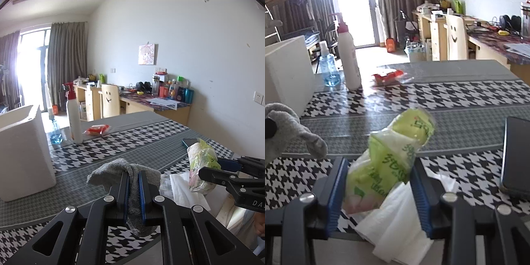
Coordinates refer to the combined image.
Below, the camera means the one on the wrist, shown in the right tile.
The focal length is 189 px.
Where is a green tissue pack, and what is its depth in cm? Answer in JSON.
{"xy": [392, 156], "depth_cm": 10.9}
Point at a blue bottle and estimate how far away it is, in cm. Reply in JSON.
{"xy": [329, 68], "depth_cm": 50.8}
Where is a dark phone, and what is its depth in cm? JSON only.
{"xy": [524, 158], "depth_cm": 20.1}
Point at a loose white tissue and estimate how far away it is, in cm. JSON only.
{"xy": [398, 230], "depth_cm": 16.2}
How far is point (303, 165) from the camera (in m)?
0.278
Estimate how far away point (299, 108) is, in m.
0.402
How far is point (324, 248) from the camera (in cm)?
16.3
